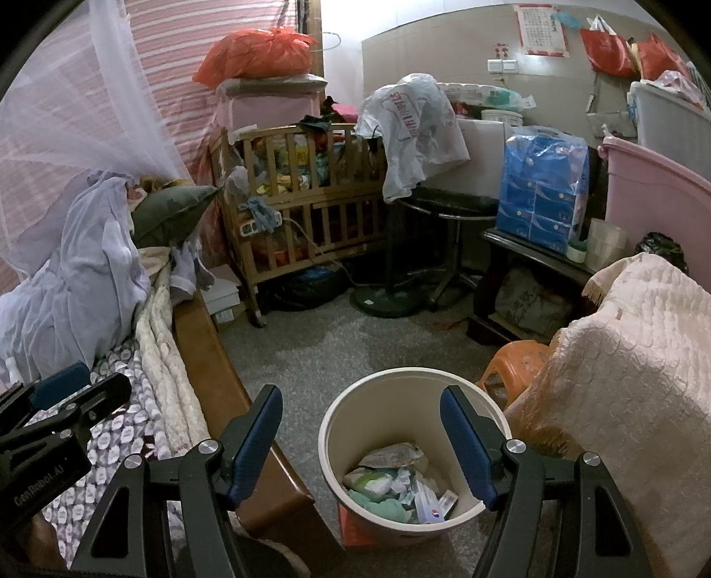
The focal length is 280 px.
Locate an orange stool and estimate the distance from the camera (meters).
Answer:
(513, 364), 0.655 meters

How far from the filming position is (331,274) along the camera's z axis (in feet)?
4.257

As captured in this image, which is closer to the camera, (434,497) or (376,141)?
(434,497)

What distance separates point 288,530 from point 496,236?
92.7cm

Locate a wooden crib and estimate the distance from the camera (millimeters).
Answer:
[305,196], 1116 millimeters

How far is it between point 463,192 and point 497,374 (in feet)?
2.418

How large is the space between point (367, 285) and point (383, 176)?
1.809 ft

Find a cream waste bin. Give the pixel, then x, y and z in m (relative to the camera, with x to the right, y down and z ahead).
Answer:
[411, 407], at (0.098, 0.205, 0.453)

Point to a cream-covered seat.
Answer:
(628, 373)

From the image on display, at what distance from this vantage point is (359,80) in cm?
173.7

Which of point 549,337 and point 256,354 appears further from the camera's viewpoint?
point 256,354

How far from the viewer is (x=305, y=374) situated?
3.072 feet

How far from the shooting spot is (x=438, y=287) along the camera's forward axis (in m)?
1.266

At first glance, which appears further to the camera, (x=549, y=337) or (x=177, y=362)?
(x=549, y=337)

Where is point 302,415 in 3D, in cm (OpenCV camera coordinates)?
(-16.4, 38.2, 78.5)

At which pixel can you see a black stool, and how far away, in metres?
(445,209), 1.018 metres

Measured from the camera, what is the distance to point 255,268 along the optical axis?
113.3 cm

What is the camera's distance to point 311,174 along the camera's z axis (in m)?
1.090

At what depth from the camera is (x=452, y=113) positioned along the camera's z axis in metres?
0.859

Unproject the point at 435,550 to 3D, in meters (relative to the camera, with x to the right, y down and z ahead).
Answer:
(0.179, 0.570, 0.395)

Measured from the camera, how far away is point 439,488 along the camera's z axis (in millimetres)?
437

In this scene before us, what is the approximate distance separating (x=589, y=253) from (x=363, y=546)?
3.079ft
